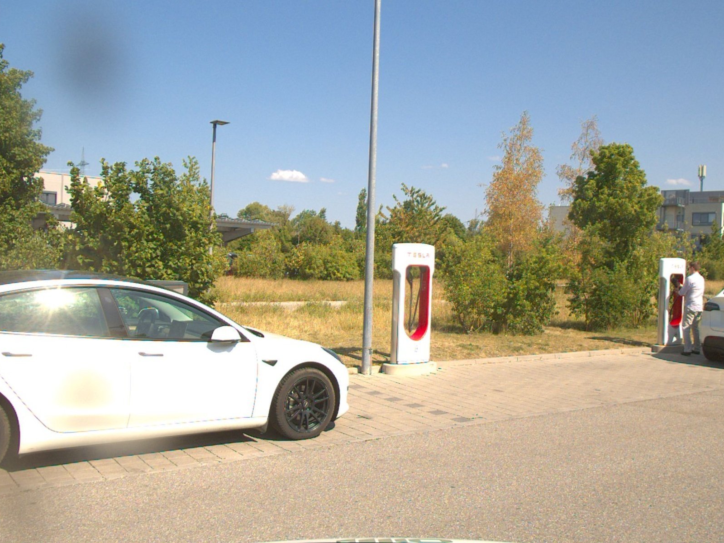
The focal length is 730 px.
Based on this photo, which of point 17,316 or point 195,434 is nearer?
point 17,316

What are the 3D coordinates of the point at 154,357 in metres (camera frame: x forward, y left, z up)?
(5.87, 1.67, -0.66)

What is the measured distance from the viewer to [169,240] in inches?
426

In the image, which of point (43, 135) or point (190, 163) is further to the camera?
point (190, 163)

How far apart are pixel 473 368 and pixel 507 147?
30587 millimetres

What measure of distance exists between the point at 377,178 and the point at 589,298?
8.74 m

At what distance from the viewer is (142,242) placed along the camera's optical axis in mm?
10322

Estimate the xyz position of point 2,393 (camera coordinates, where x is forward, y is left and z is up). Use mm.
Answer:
(5171, 2554, -826)

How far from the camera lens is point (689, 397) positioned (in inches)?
379

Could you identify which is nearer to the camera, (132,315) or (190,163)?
(132,315)

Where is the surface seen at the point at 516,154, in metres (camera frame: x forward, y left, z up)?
(40.05, -8.43, 6.12)

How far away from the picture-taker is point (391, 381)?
390 inches

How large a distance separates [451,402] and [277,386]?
2878 millimetres

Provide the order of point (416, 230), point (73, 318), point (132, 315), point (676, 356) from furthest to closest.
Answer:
1. point (416, 230)
2. point (676, 356)
3. point (73, 318)
4. point (132, 315)

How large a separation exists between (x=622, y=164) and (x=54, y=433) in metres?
22.1

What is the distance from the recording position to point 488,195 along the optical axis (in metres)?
36.3

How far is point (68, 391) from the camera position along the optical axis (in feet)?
18.0

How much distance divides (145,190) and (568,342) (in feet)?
27.8

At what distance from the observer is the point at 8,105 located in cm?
1168

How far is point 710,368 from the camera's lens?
41.8 feet

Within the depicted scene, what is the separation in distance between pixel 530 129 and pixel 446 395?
3324 centimetres

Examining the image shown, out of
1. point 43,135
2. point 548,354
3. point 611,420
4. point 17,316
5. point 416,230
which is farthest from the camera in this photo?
point 416,230

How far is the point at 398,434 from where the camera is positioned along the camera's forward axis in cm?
712
